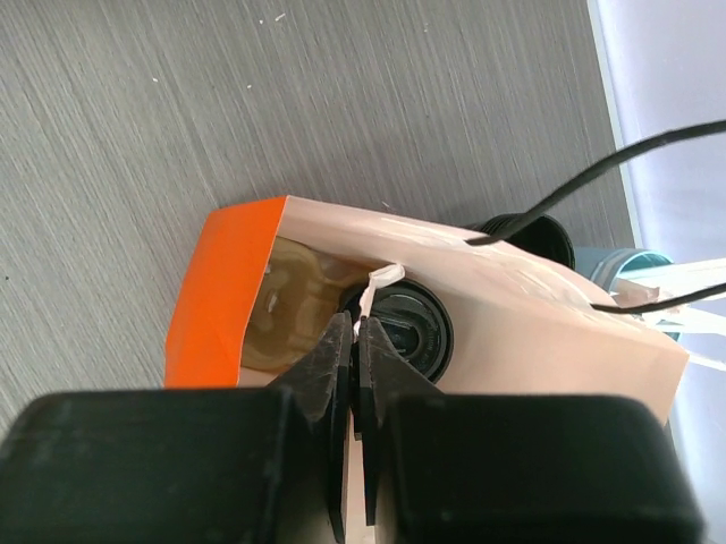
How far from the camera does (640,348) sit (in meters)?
0.222

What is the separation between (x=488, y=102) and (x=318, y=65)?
0.621ft

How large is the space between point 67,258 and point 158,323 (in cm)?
8.2

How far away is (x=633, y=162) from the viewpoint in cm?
57.8

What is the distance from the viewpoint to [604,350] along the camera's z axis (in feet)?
0.779

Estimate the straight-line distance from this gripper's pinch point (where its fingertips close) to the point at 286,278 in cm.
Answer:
22.9

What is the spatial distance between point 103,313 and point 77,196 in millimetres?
92

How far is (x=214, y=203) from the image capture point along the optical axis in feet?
1.224

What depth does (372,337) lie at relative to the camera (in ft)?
0.385

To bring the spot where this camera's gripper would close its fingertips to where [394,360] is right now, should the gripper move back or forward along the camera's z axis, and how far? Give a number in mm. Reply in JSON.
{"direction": "back", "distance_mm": 50}

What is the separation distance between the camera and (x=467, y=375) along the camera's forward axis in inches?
13.42

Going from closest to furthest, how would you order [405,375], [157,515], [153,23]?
[157,515], [405,375], [153,23]

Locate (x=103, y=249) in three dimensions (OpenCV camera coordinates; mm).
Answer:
(-204, -17, 344)

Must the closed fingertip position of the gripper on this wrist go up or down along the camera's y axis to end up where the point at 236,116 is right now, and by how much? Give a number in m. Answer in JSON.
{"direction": "up", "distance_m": 0.149}

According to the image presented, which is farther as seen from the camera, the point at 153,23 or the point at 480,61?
the point at 480,61

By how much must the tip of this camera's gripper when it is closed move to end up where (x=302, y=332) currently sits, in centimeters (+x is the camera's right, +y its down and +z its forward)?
(-4.9, 3.2, 21.8)

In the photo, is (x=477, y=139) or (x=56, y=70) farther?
(x=477, y=139)

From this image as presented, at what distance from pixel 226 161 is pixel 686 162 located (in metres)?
0.528

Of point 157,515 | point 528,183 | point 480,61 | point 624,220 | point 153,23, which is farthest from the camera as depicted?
point 624,220

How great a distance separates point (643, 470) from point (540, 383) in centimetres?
26.8

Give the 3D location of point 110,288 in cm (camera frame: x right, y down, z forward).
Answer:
(-20.1, 1.3, 34.8)

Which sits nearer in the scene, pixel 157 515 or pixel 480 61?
pixel 157 515

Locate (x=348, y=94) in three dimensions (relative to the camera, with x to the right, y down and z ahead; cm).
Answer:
(-1.5, -16.4, 41.0)

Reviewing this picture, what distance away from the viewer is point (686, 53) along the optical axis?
1.588 ft

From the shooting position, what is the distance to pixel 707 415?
0.627 m

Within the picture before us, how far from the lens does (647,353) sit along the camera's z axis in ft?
0.721

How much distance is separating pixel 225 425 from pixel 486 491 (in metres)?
0.019
